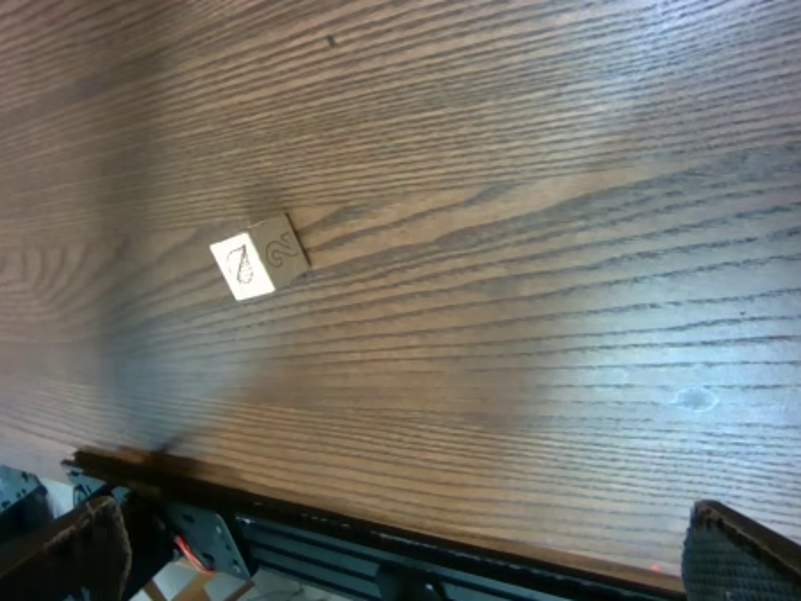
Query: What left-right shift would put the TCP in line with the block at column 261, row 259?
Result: Left 66 mm.
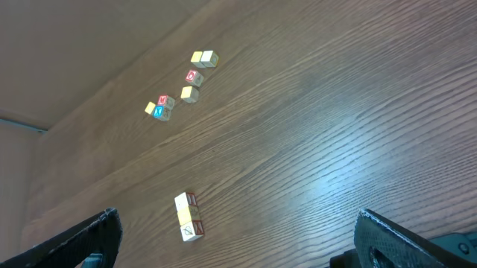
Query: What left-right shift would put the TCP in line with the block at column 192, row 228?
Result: Left 86 mm.
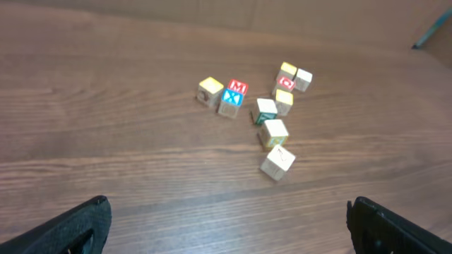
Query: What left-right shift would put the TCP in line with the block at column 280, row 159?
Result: Right 69 mm.
